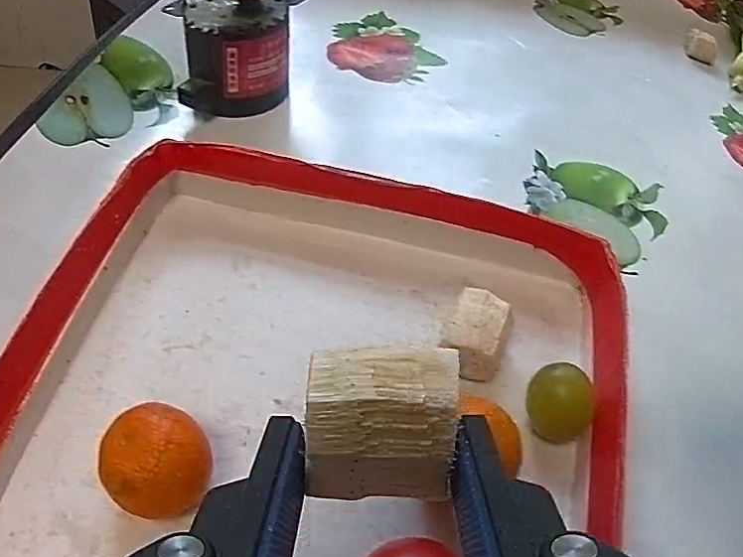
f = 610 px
**Would pulling the beige layered chunk toward the green grape near (560,402) mean dragging it to the left in the image?**
no

**Reading the scene right to left like a line of text, which comes first, the beige layered chunk or the green grape near (560,402)?**
the green grape

**Someone says the green grape near (560,402) is nearer to the camera than the beige layered chunk. Are they right?**
no

**Suppose scene points in front of the lens get negative z values. Which object's z is the minimum of the two, the green grape near (560,402) or the beige layered chunk?**
the green grape

